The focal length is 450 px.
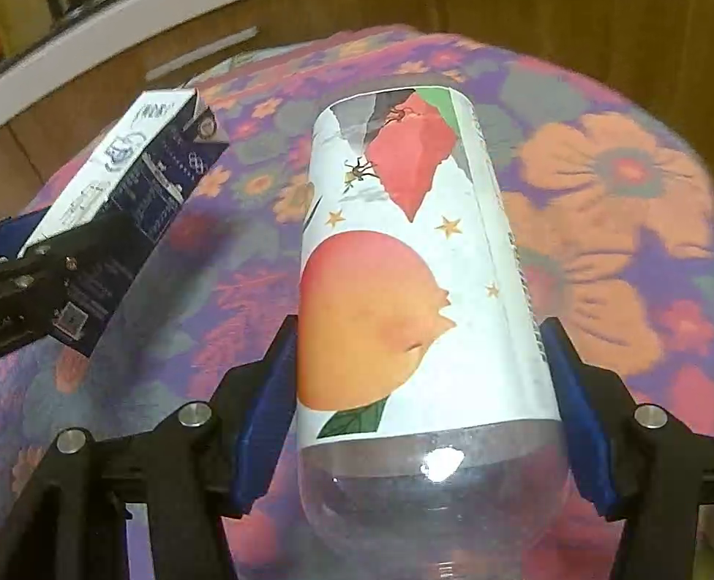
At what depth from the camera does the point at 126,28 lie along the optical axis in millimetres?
395

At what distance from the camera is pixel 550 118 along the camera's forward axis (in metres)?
0.236

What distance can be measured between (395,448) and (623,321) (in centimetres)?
12.2

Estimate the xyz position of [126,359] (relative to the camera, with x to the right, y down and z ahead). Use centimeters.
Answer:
(-12.6, 4.2, 22.2)

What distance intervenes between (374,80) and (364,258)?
10.32 inches

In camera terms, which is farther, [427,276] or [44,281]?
[44,281]

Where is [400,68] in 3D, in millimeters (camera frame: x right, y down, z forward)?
(31, -171, 319)

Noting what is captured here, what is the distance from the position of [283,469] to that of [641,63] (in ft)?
2.600

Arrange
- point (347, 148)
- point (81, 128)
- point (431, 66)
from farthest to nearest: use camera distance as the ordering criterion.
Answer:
1. point (81, 128)
2. point (431, 66)
3. point (347, 148)

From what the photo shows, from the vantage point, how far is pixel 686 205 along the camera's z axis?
0.176 meters

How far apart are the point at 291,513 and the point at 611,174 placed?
0.707 ft

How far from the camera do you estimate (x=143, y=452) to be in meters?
0.079

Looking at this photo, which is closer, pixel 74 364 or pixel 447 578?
pixel 447 578

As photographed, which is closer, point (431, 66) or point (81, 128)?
point (431, 66)

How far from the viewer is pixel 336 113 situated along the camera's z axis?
0.143 metres

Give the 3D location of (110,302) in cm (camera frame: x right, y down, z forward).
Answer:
(-10.9, 0.9, 17.8)

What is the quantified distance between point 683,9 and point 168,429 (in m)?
0.857

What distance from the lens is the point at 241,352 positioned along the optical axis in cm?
20.3

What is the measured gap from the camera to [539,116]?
0.239 m

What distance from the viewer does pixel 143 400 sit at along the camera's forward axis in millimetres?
203

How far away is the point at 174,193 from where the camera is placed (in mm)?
197

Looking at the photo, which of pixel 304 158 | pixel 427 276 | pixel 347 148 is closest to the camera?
pixel 427 276
